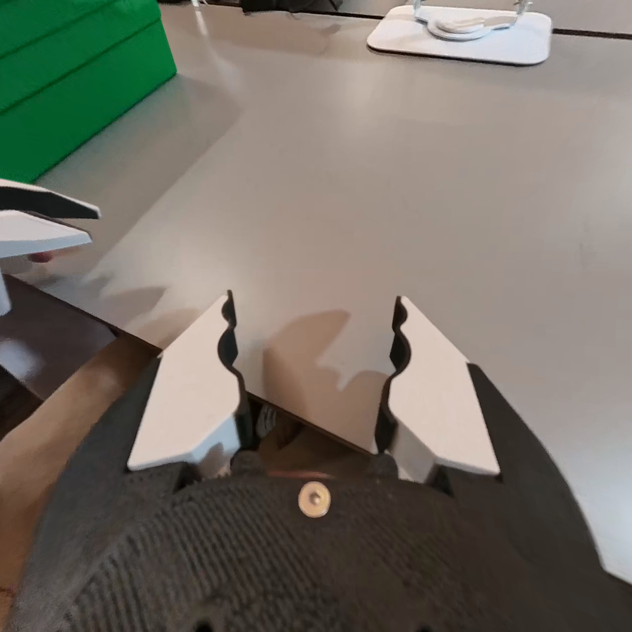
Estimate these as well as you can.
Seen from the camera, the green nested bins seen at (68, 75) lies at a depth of 257 millimeters.
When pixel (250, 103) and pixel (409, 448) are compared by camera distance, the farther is pixel (250, 103).
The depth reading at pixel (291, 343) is 169 millimeters.
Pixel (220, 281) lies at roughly 195 millimeters from the camera.
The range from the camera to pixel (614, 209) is 206 millimeters.
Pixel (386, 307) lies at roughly 178 millimeters from the camera.
